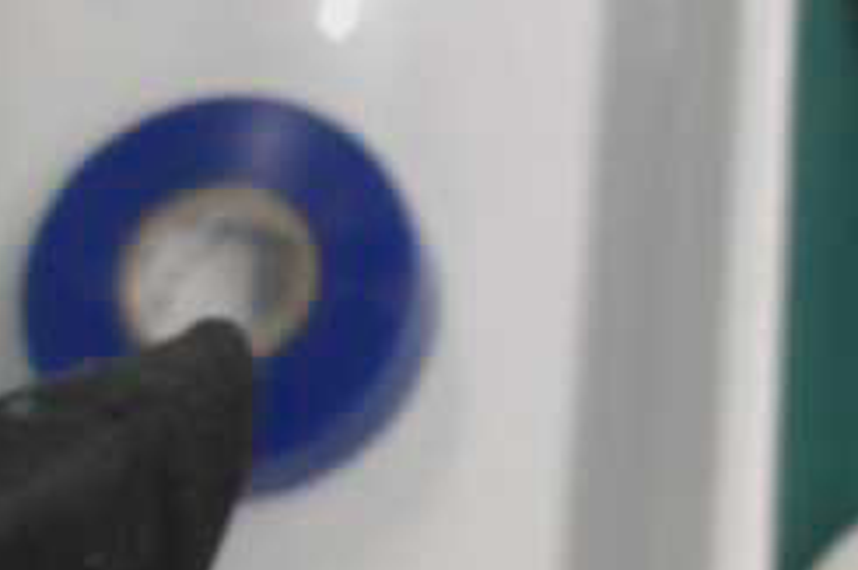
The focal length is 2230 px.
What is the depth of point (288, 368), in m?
0.398
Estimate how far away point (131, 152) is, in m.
0.416
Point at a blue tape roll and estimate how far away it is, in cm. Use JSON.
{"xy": [218, 187], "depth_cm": 41.1}
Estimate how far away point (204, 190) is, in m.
0.411
